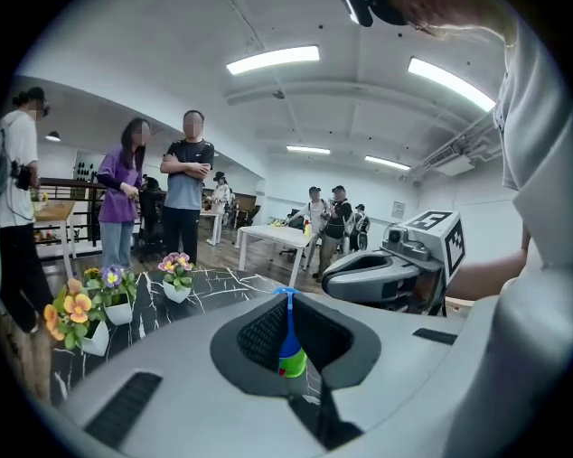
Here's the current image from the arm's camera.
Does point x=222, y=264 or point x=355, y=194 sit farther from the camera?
point x=355, y=194
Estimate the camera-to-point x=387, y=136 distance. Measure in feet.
8.6
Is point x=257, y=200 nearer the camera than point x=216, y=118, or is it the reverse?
point x=216, y=118
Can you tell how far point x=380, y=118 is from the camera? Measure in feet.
7.0
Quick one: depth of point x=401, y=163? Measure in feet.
9.2
